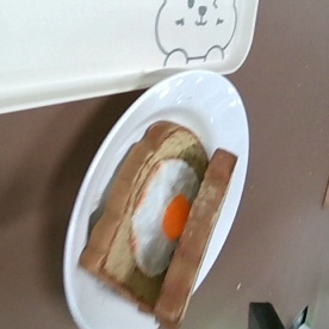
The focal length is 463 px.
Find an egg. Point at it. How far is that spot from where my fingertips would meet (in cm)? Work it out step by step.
Where the fingertips would meet: at (120, 314), depth ~ 16.4 cm
Egg: at (163, 217), depth ~ 34.5 cm
Forward = object depth - fingertip depth = 34.5 - 16.4 = 18.1 cm
Right of the fingertips ~ 2.1 cm
Down from the fingertips ~ -0.4 cm
Straight-line distance = sqrt(forward**2 + right**2 + down**2) = sqrt(18.1**2 + 2.1**2 + (-0.4)**2) = 18.2 cm
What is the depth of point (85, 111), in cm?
30.3
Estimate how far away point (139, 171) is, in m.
0.329
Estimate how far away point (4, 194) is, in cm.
27.1
